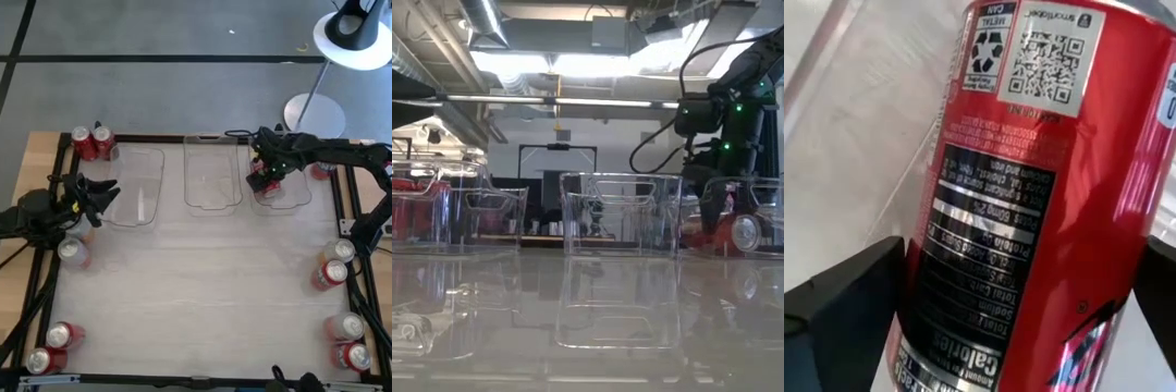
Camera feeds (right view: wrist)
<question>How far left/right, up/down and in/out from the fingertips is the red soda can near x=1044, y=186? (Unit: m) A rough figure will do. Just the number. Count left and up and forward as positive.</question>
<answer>[+0.00, +0.03, -0.02]</answer>
